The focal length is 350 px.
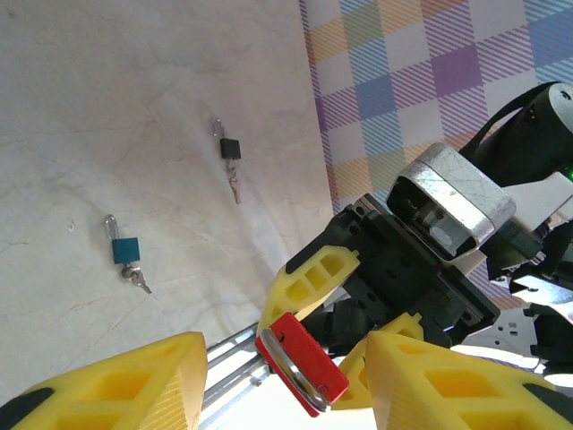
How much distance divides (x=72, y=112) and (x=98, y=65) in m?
0.065

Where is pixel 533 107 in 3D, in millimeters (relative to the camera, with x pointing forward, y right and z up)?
(187, 136, 58)

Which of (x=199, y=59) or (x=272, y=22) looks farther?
(x=272, y=22)

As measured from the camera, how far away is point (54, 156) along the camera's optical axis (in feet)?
1.015

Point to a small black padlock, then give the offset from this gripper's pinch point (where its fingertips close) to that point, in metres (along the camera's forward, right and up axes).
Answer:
[230, 149], offset (0.417, -0.074, 0.132)

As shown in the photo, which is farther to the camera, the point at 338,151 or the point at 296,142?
the point at 338,151

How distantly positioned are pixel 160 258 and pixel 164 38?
277 mm

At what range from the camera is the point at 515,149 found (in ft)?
0.633

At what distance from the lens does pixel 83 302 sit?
1.027 ft

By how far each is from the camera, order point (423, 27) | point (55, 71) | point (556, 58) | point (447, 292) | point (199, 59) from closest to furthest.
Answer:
point (447, 292) < point (55, 71) < point (199, 59) < point (556, 58) < point (423, 27)

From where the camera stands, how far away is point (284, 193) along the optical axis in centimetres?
63.9

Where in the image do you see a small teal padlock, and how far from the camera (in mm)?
[125,249], 347 mm

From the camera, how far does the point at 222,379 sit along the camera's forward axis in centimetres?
44.1

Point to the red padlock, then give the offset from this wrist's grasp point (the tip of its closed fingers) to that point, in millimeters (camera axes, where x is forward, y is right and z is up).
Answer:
(300, 363), offset (51, 7, -25)

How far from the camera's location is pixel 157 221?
39.4 centimetres

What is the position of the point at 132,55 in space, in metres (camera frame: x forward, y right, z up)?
(0.398, -0.169, 0.183)

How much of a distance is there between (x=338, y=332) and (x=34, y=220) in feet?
1.354

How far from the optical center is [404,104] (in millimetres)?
796

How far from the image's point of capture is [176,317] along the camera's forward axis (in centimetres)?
39.8

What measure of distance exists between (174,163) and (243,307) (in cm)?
22.1
